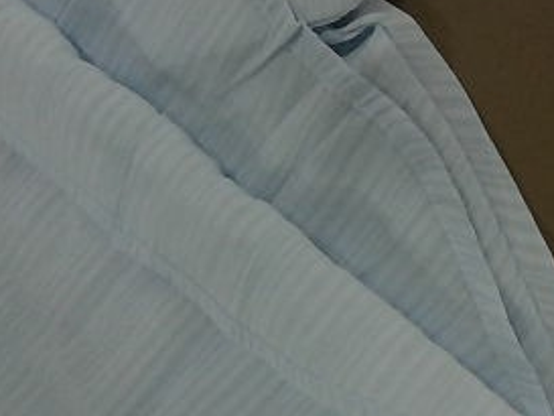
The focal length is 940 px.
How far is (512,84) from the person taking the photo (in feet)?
0.900

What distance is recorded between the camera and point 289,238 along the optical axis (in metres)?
0.315

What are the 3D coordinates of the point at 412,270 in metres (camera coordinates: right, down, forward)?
(0.043, 0.020, 0.296)

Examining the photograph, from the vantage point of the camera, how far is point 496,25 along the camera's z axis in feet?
0.898

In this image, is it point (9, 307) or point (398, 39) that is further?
point (9, 307)

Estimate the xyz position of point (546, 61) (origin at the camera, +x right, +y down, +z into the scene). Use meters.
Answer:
(0.080, -0.043, 0.268)

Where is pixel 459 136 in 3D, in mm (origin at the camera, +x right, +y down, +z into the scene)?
(56, -22, 284)

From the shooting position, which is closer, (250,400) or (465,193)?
(465,193)

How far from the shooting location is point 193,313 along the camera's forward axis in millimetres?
338

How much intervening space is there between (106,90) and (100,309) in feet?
0.260

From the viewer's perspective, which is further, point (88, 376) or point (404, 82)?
point (88, 376)

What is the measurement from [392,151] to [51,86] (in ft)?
0.441

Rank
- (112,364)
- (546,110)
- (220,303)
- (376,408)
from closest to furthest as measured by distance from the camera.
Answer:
(546,110) → (376,408) → (220,303) → (112,364)

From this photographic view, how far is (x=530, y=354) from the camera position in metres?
0.283

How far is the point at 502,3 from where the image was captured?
27.2cm

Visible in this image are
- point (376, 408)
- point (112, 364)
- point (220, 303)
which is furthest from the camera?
point (112, 364)

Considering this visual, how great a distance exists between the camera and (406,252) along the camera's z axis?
0.973 ft

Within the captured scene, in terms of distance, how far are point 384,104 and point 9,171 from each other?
0.507 feet

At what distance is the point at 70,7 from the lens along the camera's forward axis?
0.345 m

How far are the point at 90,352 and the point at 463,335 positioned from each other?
0.468ft

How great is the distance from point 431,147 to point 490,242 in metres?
0.035

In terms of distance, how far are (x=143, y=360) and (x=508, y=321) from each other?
135 mm

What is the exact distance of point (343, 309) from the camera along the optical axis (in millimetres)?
310
